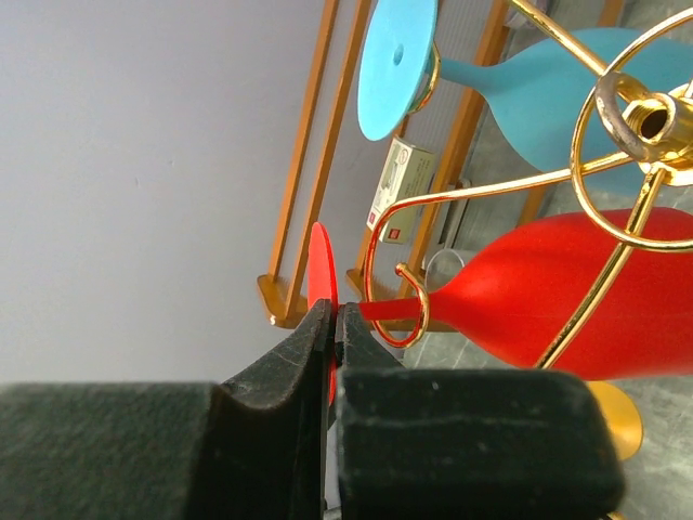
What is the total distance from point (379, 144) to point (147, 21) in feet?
1.195

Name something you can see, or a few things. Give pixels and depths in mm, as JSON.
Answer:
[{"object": "gold scroll hook", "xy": [422, 311], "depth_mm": 170}]

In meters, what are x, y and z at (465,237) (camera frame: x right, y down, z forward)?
(0.167, -0.029, 0.645)

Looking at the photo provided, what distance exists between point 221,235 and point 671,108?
1.993 ft

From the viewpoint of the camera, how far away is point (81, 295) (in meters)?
0.582

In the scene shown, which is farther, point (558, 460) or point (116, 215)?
point (116, 215)

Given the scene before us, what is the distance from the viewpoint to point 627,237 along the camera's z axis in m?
0.106

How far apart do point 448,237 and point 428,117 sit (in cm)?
22.5

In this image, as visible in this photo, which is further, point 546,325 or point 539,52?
point 539,52

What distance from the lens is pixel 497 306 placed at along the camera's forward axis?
0.171 meters

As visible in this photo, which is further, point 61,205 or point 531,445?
point 61,205

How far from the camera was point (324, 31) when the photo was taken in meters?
0.426

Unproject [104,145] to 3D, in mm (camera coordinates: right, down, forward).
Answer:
(-325, -144, 548)

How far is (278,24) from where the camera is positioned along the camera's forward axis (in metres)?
0.601

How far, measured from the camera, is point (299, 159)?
465 millimetres

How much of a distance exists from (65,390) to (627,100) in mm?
117

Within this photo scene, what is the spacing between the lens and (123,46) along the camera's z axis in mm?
531

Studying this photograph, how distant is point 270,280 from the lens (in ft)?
1.670
